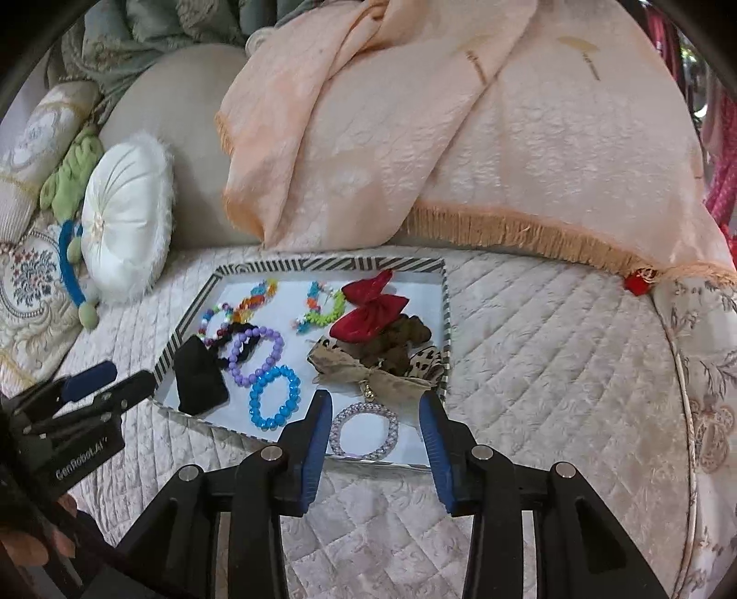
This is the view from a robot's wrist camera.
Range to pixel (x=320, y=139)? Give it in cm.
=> Roughly 32.1 centimetres.
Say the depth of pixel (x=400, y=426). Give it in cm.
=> Approximately 23.2 centimetres.
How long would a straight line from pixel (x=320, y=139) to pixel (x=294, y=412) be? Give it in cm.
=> My estimate is 34.1 centimetres.
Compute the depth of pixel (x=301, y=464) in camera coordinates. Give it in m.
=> 0.075 metres, roughly.
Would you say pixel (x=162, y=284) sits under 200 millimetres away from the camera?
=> No.
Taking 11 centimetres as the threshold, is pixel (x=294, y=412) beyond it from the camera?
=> Yes.
